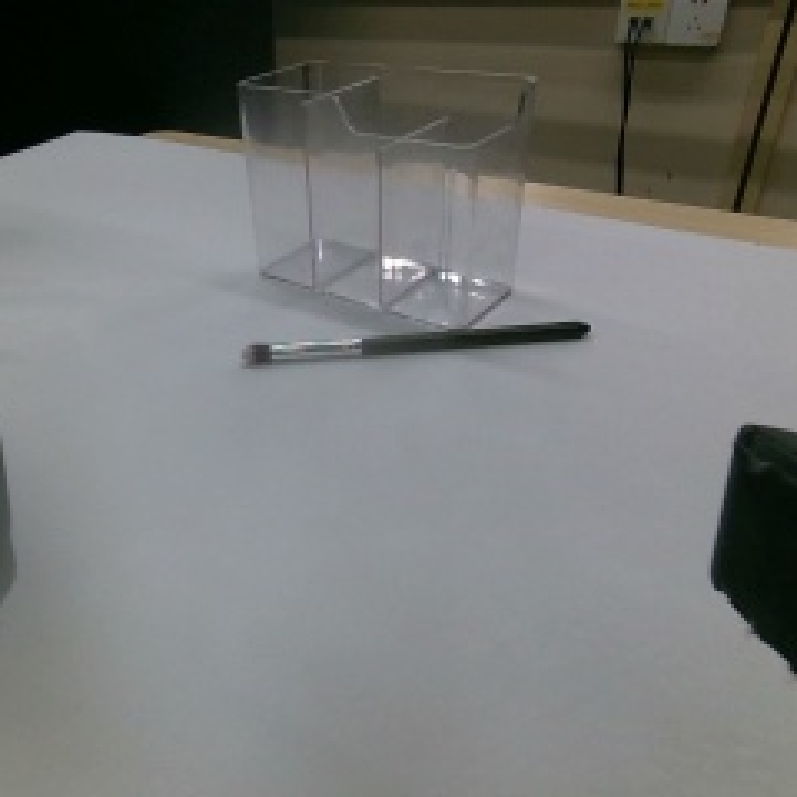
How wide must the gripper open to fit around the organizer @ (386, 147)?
5 inches.
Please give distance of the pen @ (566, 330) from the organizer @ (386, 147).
4 inches.
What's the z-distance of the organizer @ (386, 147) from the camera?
12 inches.
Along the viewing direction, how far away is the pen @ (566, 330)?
13 inches.
